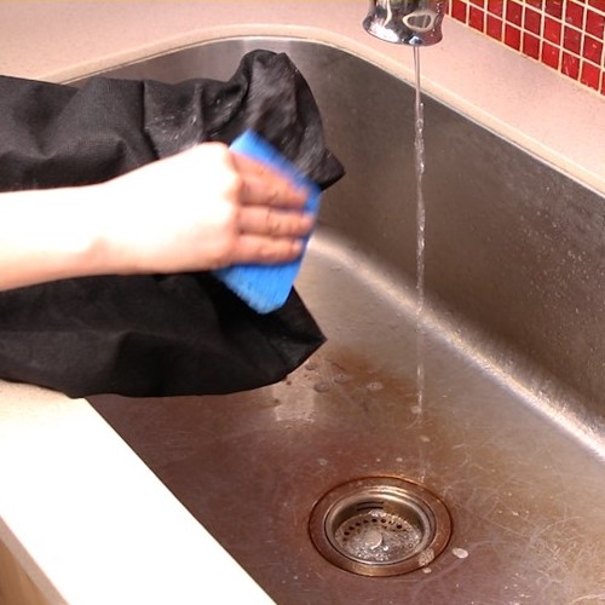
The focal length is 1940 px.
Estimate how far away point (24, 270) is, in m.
1.201
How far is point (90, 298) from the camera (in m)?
1.283
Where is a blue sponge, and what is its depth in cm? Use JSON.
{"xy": [268, 276], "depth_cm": 124.3}
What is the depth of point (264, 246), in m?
1.222
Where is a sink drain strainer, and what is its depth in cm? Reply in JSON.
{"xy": [380, 526], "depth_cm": 156.2}
